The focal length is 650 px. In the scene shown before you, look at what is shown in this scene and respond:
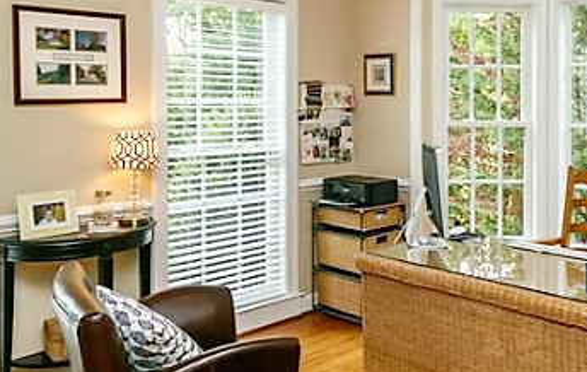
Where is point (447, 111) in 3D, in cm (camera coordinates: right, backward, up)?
(104, -423, 50)

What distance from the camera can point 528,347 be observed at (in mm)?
2264

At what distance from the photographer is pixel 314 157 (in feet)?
14.8

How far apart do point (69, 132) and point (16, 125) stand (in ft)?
0.83

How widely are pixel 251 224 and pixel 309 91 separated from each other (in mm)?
978

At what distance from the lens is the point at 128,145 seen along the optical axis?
352cm

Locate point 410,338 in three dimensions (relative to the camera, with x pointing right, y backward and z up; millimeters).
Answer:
(486, -2690, -623)

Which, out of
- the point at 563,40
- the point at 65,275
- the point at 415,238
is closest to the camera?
the point at 65,275

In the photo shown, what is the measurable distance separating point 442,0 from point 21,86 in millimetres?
2517

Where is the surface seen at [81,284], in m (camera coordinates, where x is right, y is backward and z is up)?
(-0.71, -2.36, -0.32)

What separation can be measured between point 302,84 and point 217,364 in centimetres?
258

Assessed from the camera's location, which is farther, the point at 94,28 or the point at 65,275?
the point at 94,28

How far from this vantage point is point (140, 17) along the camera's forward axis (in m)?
3.66

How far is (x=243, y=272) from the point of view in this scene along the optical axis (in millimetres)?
4303

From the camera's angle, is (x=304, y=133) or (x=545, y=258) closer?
(x=545, y=258)

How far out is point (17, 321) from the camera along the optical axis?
339 centimetres

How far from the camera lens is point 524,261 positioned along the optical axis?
2.62 m

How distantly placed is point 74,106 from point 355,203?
5.85 feet

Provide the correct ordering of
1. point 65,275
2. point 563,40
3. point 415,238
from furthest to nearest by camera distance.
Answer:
1. point 563,40
2. point 415,238
3. point 65,275

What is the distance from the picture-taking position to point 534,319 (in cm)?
222

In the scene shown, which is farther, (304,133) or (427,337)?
(304,133)

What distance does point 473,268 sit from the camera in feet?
8.34

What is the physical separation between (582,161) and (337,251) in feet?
5.69
